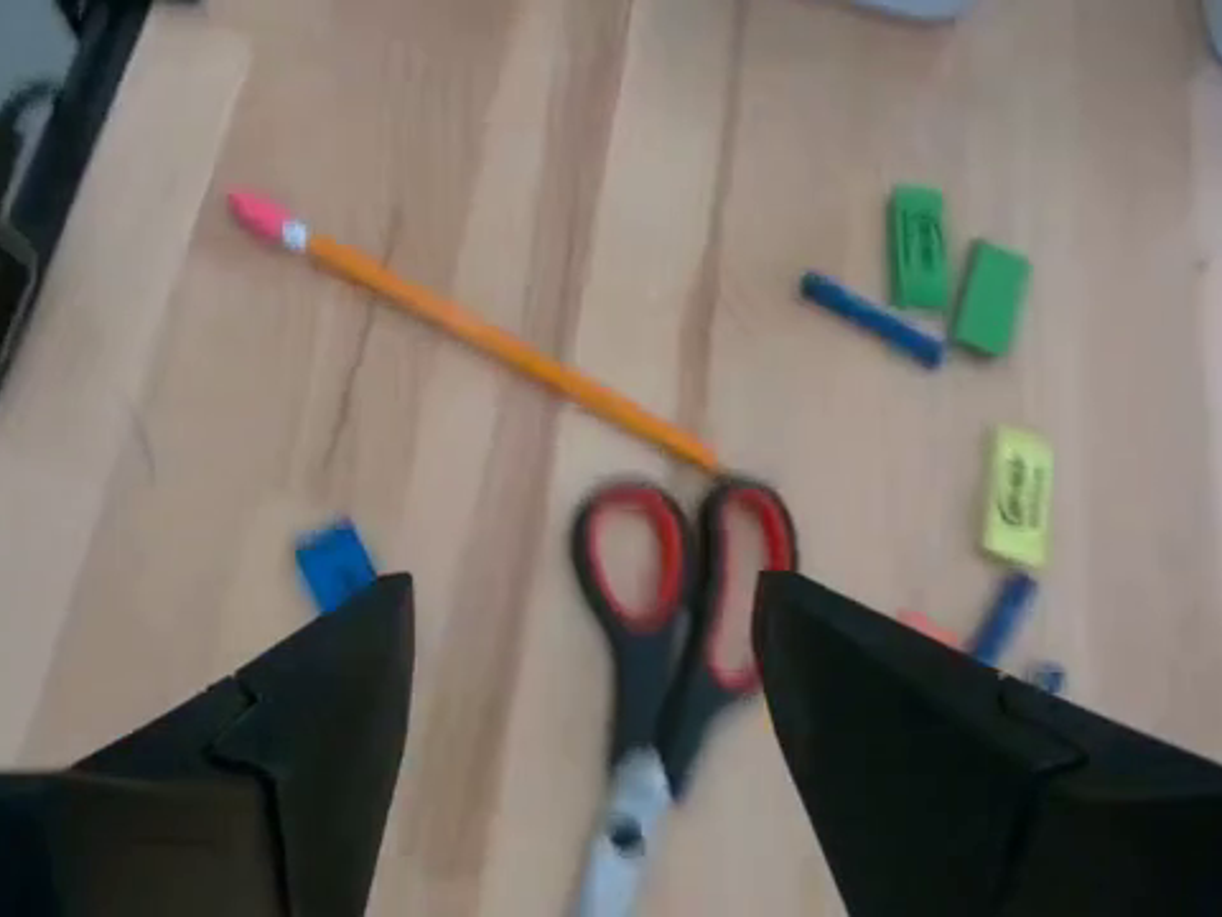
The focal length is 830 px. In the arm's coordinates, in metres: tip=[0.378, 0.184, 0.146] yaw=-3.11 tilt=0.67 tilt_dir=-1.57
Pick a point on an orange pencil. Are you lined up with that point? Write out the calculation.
Orange pencil: at (446, 322)
Spot straight below the gripper: (523, 673)
Gap right in the image ~ -0.026 m
Gap up in the image ~ 0.116 m
Image right, in the arm's axes = (cos(yaw), sin(yaw)) = (cos(-3.11), sin(-3.11)) = (-1.000, -0.032)
Image up, in the arm's axes = (-sin(yaw), cos(yaw)) = (0.032, -1.000)
Move = gap right * image right + gap up * image up = -0.026 * (-1.000, -0.032) + 0.116 * (0.032, -1.000) = (0.030, -0.115) m
New position = tip + move = (0.378, 0.184) + (0.030, -0.115) = (0.408, 0.069) m
Length of the move = sqrt(0.030**2 + (-0.115)**2) = 0.119 m
Lined up (within 0.02 m)? 0.119 >= 0.02, so no
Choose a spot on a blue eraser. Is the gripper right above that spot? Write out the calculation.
Blue eraser: at (332, 561)
Spot straight below the gripper: (523, 673)
Gap right in the image ~ -0.060 m
Gap up in the image ~ 0.033 m
Image right, in the arm's axes = (cos(yaw), sin(yaw)) = (cos(-3.11), sin(-3.11)) = (-1.000, -0.032)
Image up, in the arm's axes = (-sin(yaw), cos(yaw)) = (0.032, -1.000)
Move = gap right * image right + gap up * image up = -0.060 * (-1.000, -0.032) + 0.033 * (0.032, -1.000) = (0.061, -0.031) m
New position = tip + move = (0.378, 0.184) + (0.061, -0.031) = (0.439, 0.153) m
Length of the move = sqrt(0.061**2 + (-0.031)**2) = 0.068 m
Lined up (within 0.02 m)? 0.068 >= 0.02, so no
